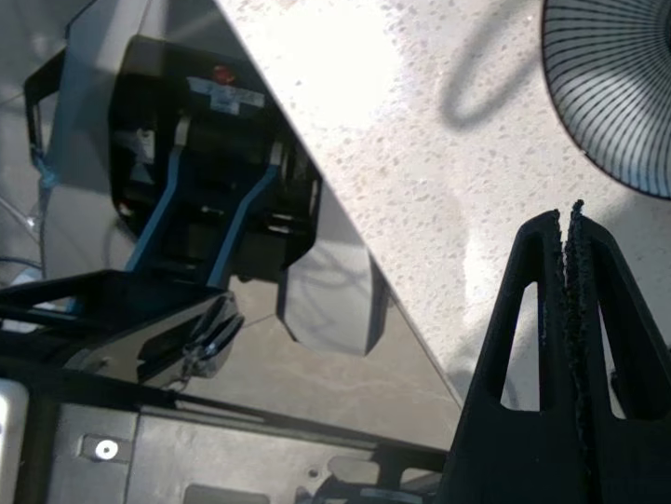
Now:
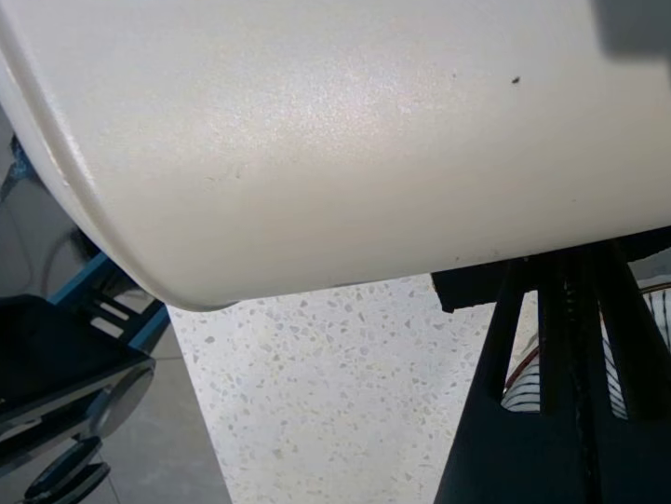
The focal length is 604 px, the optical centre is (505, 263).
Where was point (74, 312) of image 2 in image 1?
[149, 274]
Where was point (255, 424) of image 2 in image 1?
[357, 150]
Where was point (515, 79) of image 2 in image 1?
out of view
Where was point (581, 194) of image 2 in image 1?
out of view
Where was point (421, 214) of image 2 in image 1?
out of view
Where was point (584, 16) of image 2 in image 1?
out of view
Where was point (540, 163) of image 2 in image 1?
out of view
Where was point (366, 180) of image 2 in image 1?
out of view
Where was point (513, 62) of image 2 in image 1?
out of view
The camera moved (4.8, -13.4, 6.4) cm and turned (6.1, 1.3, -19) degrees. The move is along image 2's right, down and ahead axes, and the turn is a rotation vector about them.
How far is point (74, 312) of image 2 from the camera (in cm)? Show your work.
In image 1: (149, 274)
Lens distortion: small
Without the rotation = (149, 274) rotated by (-6.1, -1.3, 19) degrees = (137, 218)
Shift in y = 218 - 312 = -94 px
Pixels from centre = 218 - 263 = -45 px
Depth = (focal length * move down - pixels from centre * move ahead) / shift = (604 * (-13.4) - (-45) * 6.4) / (-94) = (-8093.6 - (-288)) / (-94) = -7805.6 / (-94) = 83.0 cm
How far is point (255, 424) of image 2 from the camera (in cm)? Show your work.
In image 1: (357, 150)
Lens distortion: small
Without the rotation = (357, 150) rotated by (-6.1, -1.3, 19) degrees = (379, 170)
Shift in y = 170 - 424 = -254 px
Pixels from centre = 170 - 263 = -93 px
Depth = (focal length * move down - pixels from centre * move ahead) / shift = (604 * (-13.4) - (-93) * 6.4) / (-254) = (-8093.6 - (-595.2)) / (-254) = -7498.4 / (-254) = 29.5 cm
